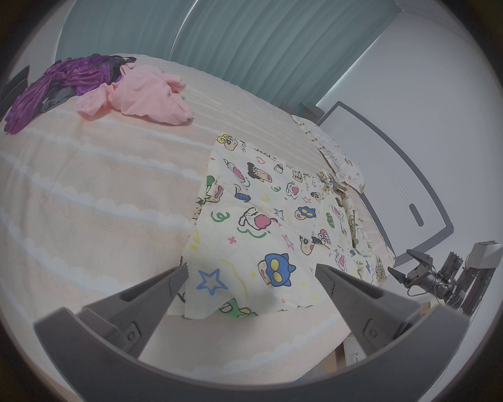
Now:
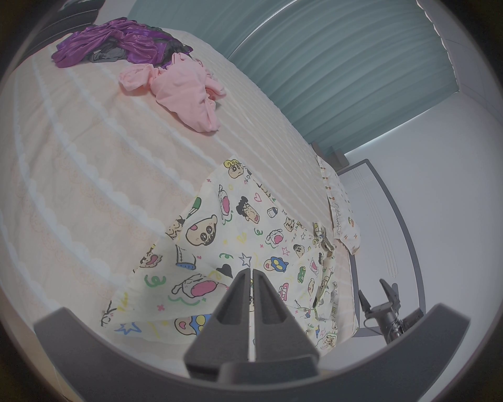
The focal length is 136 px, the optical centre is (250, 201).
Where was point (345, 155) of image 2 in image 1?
[316, 105]
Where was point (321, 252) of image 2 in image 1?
[336, 197]
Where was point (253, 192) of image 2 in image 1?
[254, 157]
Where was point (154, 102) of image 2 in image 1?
[121, 115]
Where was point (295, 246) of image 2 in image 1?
[312, 193]
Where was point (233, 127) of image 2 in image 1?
[205, 111]
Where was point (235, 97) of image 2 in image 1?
[193, 87]
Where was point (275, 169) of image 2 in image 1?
[262, 136]
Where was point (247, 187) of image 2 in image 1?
[248, 154]
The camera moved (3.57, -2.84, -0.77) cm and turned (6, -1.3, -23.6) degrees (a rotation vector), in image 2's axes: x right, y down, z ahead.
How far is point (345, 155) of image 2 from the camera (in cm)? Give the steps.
Same point in image 1: (316, 105)
Lens distortion: too large to triangulate
Depth ≈ 141.9 cm
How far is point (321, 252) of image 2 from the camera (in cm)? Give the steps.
Same point in image 1: (336, 197)
Lens distortion: too large to triangulate
Depth ≈ 43.6 cm
